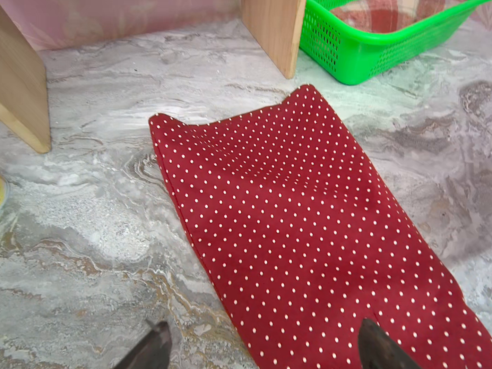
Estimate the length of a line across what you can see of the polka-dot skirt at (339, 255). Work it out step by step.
Real size ~ 23.1 cm
Endpoints: (235, 326), (404, 212)
Size in pixels = sqrt((404 - 235)**2 + (326 - 212)**2) = 204 px
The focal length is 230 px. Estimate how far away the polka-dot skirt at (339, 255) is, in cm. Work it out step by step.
Depth = focal length * real size / size in pixels = 230 * 23.1 / 204 = 26.0 cm
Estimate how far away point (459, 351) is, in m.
0.223
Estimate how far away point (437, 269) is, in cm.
25.5
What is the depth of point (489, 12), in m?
0.577
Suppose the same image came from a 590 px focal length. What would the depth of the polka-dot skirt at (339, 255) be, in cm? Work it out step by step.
Depth = focal length * real size / size in pixels = 590 * 23.1 / 204 = 66.8 cm
